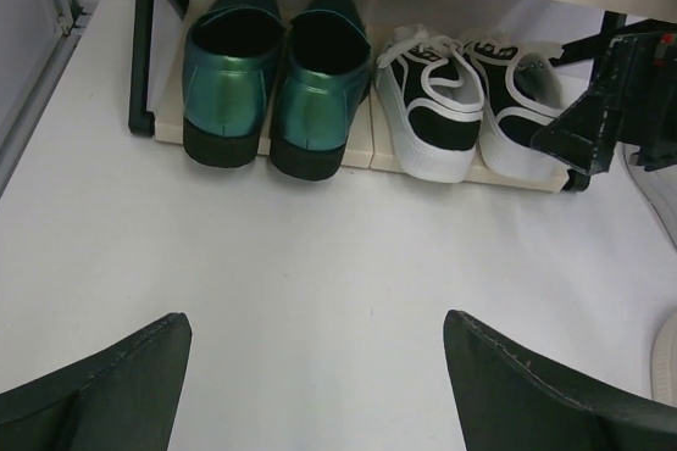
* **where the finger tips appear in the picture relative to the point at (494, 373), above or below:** above
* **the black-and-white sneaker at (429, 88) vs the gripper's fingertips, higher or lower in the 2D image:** higher
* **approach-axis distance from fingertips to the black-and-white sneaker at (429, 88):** 33.6 cm
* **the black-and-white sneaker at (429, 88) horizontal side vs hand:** right
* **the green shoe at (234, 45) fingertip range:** 36.9 cm
